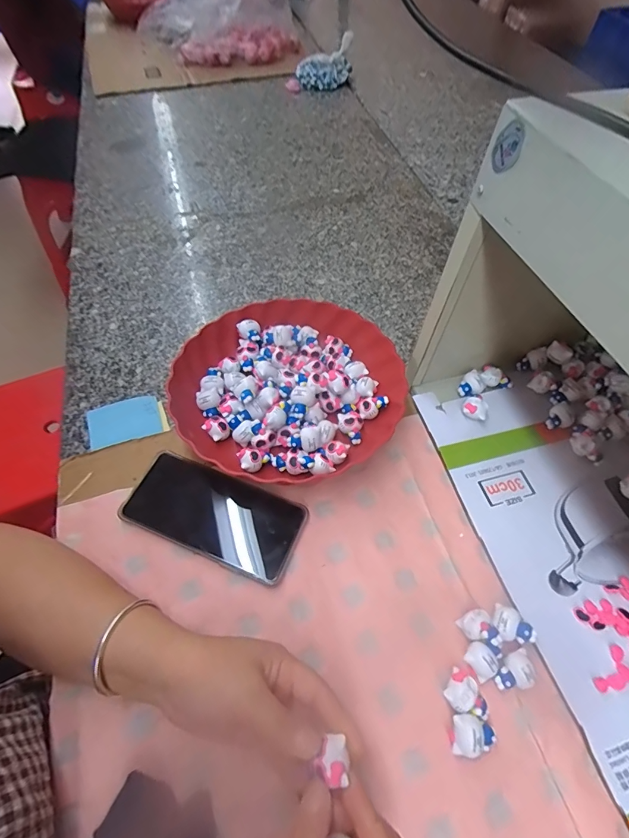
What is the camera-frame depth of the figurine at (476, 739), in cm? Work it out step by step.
Opposite edges: (450, 737), (496, 737)
Real size across the view ≈ 3.4 cm
Size in the image = 496 − 450 = 46 px
Focal length ≈ 400 px
Depth = focal length × real size / size in the image = 400 × 3.4 / 46 = 29.6 cm
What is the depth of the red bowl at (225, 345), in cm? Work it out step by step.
Opposite edges: (166, 391), (408, 391)
Real size across the view ≈ 27.1 cm
Size in the image = 408 − 166 = 242 px
Depth = focal length × real size / size in the image = 400 × 27.1 / 242 = 44.8 cm
